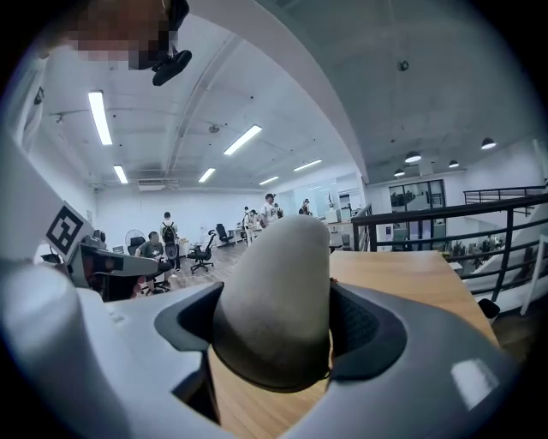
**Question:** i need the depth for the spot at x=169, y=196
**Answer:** about 4.29 meters

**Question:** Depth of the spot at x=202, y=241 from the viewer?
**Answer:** about 5.02 meters

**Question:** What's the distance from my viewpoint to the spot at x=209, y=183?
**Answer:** about 5.05 meters

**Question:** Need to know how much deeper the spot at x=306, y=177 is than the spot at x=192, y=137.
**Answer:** about 2.77 meters

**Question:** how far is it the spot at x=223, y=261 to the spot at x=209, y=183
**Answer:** about 3.40 meters

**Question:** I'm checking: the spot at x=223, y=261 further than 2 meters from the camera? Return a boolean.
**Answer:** true

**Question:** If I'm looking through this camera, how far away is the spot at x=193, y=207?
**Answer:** about 4.91 meters

